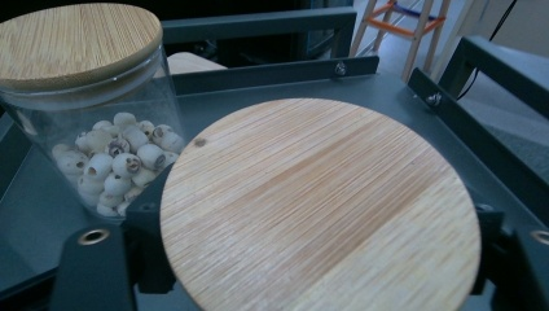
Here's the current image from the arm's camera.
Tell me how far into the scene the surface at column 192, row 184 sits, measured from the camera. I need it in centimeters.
7.4
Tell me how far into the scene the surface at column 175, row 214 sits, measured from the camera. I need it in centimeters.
6.8
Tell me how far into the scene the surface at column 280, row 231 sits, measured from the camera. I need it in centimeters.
6.5
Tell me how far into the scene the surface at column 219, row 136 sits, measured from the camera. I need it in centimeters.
8.5
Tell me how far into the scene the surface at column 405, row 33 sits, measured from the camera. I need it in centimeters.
174.0
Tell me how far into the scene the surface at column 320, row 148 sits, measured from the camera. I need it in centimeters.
8.2
